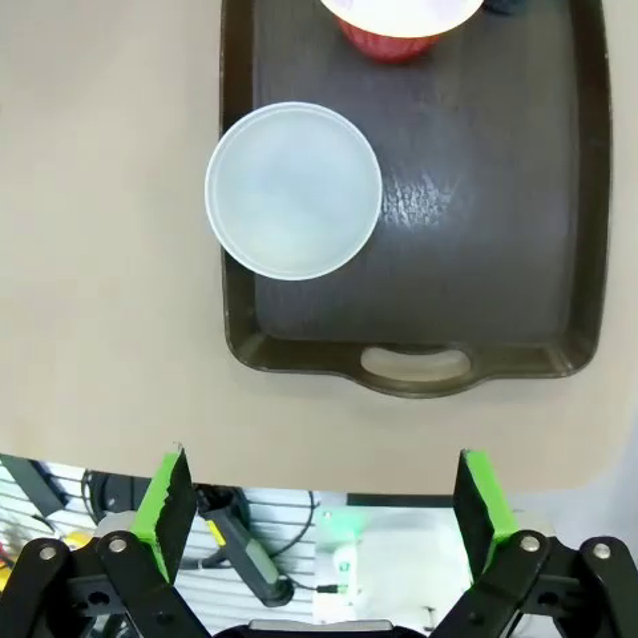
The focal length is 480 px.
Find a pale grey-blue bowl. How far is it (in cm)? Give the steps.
Location: (294, 190)
Opposite edges: (293, 103), (293, 281)
Size in the image = 281 − 103 = 178 px
Real size ≈ 11.9 cm
Depth = focal length × real size ÷ size in the image = 480 × 11.9 ÷ 178 = 32.1 cm
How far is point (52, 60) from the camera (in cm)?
32.7
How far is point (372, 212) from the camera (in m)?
0.324
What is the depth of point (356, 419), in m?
0.392
